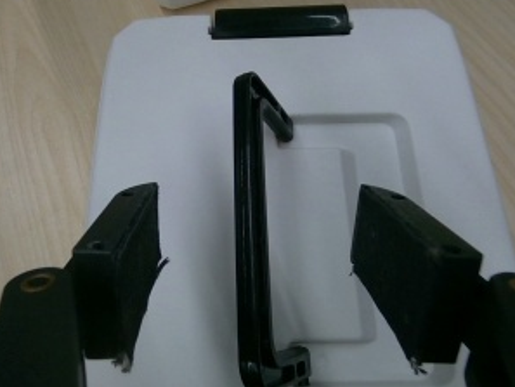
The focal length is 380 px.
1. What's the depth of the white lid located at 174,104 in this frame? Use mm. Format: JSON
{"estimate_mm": 178}
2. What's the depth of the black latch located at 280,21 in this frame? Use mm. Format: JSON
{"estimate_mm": 188}
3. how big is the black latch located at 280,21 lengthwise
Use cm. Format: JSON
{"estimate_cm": 6.8}
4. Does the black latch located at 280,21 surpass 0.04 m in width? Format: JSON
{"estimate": false}
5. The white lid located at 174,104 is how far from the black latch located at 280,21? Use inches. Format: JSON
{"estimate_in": 2.7}
